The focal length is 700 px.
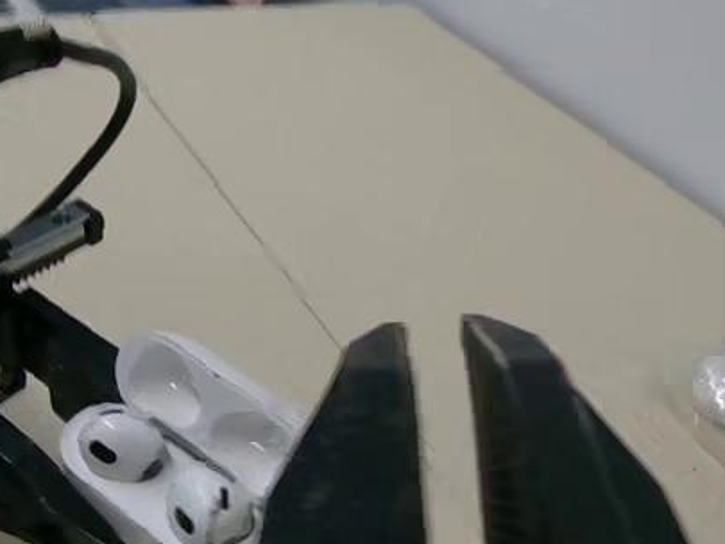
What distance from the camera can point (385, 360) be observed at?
81 millimetres

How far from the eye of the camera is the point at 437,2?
866 mm

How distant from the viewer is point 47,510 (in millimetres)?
149

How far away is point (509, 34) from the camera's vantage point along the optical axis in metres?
0.78

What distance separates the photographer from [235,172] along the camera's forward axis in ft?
1.73

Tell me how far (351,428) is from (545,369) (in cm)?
2.3

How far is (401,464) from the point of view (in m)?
0.07

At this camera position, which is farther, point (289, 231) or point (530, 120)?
point (530, 120)

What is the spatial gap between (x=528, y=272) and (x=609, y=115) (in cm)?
28.9

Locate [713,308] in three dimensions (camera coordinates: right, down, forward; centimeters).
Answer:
(25.3, 2.7, 49.6)

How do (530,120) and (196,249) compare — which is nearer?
(196,249)

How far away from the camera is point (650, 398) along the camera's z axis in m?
0.42

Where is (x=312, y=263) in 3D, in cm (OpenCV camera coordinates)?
(-3.2, -0.5, 45.8)

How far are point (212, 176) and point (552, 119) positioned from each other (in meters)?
0.37

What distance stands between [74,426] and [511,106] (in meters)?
0.63

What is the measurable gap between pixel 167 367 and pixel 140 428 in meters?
0.01

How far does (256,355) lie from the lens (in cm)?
38.8

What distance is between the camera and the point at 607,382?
0.42 m

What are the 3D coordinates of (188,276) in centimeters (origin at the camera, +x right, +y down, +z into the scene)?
(-10.5, 0.3, 42.9)

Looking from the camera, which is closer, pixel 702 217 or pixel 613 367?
pixel 613 367

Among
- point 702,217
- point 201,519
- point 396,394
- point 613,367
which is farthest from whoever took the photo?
point 702,217

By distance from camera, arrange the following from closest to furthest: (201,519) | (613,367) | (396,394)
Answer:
(396,394), (201,519), (613,367)

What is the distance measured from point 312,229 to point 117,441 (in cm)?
34.1
